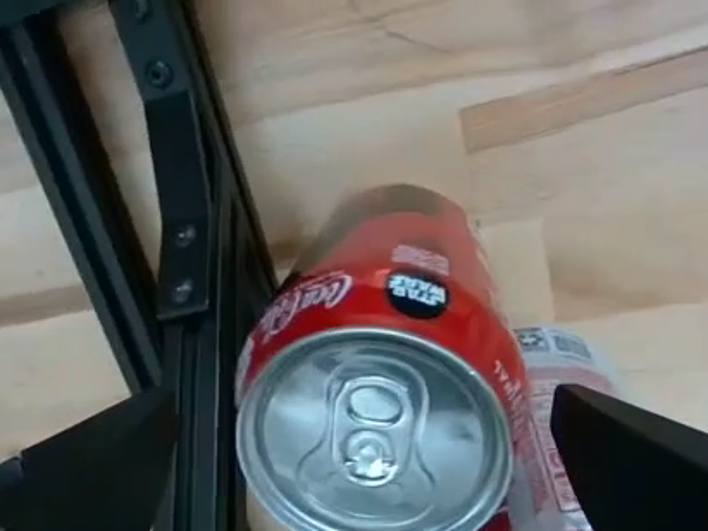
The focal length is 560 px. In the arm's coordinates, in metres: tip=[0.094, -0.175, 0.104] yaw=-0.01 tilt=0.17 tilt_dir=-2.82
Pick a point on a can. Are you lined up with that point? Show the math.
Can: pixel (381, 373)
Going straight down, the gripper lands at: (370, 411)
Offset right in the picture ≈ 0.002 m
Offset up in the picture ≈ 0.009 m
Picture right, in the arm's axes = (cos(yaw), sin(yaw)) = (cos(-0.01), sin(-0.01)) = (1.000, -0.010)
Picture up, in the arm's axes = (-sin(yaw), cos(yaw)) = (0.010, 1.000)
Move = offset right * picture right + offset up * picture up = 0.002 * (1.000, -0.010) + 0.009 * (0.010, 1.000) = (0.002, 0.009) m
New position = tip + move = (0.094, -0.175) + (0.002, 0.009) = (0.096, -0.166) m
Length of the move = sqrt(0.002^2 + 0.009^2) = 0.009 m
Lined up (within 0.02 m)? 0.009 < 0.02, so yes
